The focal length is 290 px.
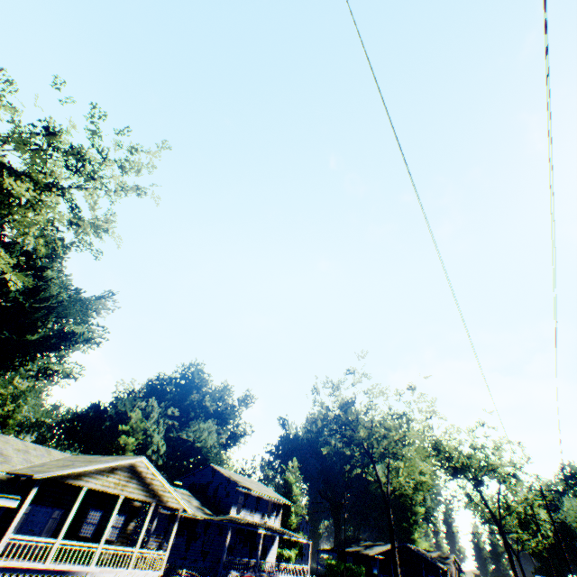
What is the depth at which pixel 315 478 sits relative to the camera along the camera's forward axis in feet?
254

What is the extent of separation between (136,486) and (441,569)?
57712 millimetres

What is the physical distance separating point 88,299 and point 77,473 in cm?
3573

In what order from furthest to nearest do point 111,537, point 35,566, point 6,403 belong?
point 6,403, point 111,537, point 35,566

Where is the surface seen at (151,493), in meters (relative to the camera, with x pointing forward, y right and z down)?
(20.14, -9.54, 14.32)

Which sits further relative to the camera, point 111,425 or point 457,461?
point 457,461

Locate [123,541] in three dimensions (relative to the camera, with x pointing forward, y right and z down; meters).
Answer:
(22.16, -12.71, 19.42)

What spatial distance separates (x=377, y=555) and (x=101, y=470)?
2177 inches

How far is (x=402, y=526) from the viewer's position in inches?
2771

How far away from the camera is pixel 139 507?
933 inches

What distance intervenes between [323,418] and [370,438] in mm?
7442

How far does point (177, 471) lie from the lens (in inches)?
2023

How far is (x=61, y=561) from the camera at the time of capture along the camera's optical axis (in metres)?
17.2

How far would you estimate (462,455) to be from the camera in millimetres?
53844

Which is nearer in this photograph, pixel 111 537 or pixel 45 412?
pixel 111 537

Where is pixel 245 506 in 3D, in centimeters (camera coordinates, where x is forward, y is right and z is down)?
(3553, -527, 2681)

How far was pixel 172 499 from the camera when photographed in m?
21.2

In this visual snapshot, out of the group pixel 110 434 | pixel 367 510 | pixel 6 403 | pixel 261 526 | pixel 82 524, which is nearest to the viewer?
pixel 82 524

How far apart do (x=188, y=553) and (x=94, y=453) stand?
92.8ft

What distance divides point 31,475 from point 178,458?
43024 millimetres

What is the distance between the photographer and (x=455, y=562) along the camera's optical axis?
53812 mm

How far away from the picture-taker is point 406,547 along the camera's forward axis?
161 feet

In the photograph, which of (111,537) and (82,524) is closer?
(82,524)
